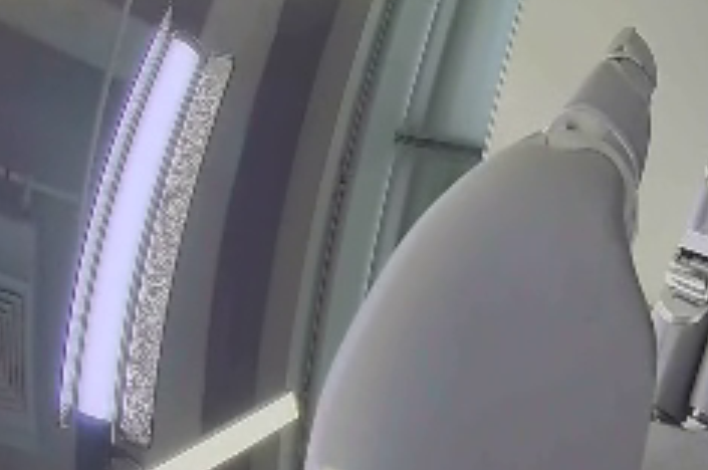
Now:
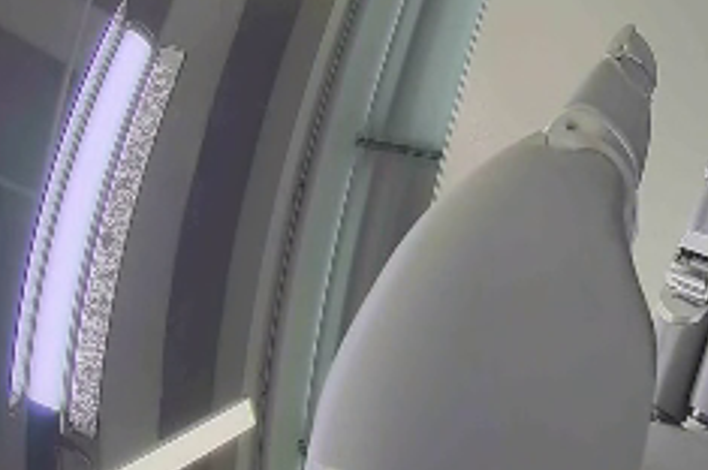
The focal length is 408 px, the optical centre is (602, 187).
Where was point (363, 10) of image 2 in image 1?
[399, 9]
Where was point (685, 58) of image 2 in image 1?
out of view
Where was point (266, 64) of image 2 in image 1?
[304, 65]
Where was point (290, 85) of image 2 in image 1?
[329, 85]
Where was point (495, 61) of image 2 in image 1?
[535, 57]
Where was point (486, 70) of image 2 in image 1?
[526, 66]
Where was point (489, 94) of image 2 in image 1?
[530, 90]
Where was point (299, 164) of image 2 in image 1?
[340, 162]
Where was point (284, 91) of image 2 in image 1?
[323, 92]
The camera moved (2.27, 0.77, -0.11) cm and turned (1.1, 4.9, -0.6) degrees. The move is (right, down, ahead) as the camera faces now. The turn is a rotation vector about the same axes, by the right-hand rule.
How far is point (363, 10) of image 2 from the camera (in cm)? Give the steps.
Match in image 1: (399, 9)
Lens distortion: too large to triangulate
Depth ≈ 163.4 cm
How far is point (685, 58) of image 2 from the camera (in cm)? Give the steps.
Match in image 1: out of view, so can't triangulate
Depth ≈ 101.6 cm
